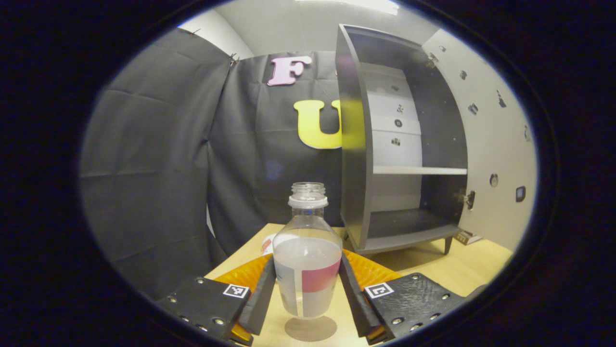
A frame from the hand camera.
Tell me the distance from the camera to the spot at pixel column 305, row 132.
76.2 centimeters
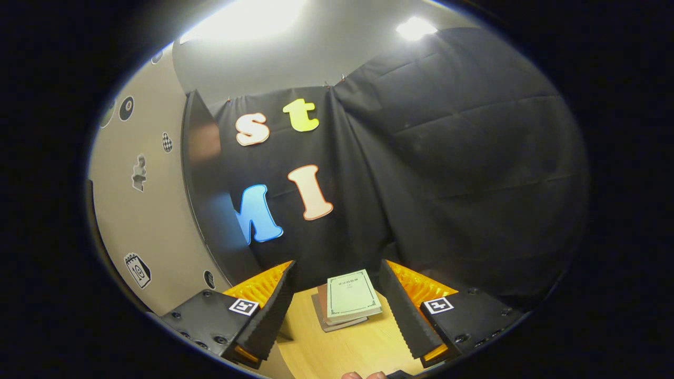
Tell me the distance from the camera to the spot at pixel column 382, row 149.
78.1 centimeters
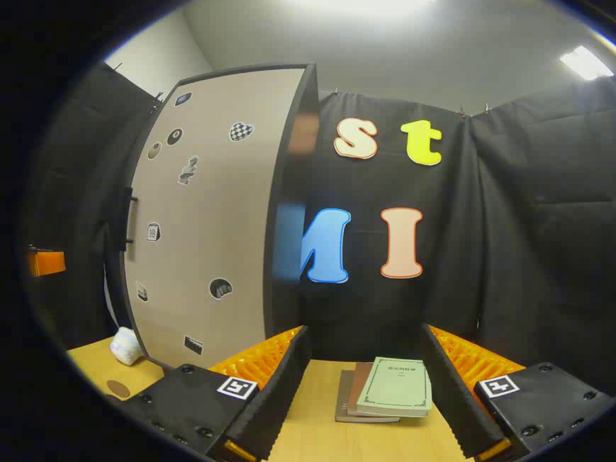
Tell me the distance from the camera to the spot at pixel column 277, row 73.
37.3 centimeters
